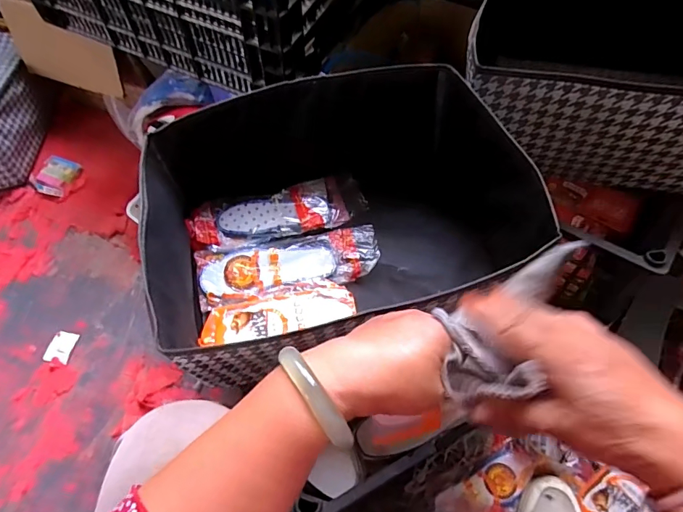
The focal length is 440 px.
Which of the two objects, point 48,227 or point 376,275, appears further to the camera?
point 48,227

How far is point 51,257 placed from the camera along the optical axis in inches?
40.37

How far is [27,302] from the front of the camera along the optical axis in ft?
3.211

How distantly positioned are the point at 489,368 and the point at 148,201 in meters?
0.389

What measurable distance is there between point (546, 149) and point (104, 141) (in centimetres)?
104.8

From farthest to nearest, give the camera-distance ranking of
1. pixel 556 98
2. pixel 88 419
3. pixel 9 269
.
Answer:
pixel 9 269
pixel 88 419
pixel 556 98

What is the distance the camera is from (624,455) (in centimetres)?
23.9

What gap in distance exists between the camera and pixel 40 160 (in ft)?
4.004

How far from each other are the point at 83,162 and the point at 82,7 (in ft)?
1.414

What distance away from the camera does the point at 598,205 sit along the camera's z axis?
2.924 feet

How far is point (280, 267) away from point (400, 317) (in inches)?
13.21

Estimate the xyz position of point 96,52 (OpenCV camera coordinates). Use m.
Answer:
(-0.561, -0.466, 1.011)

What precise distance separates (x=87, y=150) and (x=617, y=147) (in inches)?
47.46

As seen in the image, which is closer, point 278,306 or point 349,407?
point 349,407

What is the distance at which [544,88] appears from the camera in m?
0.566

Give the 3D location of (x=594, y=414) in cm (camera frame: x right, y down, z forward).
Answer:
(14.0, 8.8, 24.5)

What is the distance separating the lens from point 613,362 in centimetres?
25.4

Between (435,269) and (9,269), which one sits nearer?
(435,269)

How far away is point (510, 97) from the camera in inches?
23.24

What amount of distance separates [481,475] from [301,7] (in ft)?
2.606

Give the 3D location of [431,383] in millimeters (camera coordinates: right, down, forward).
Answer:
(58, 82, 286)

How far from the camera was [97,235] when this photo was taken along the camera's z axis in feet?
3.470

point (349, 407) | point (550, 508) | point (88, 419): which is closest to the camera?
point (349, 407)
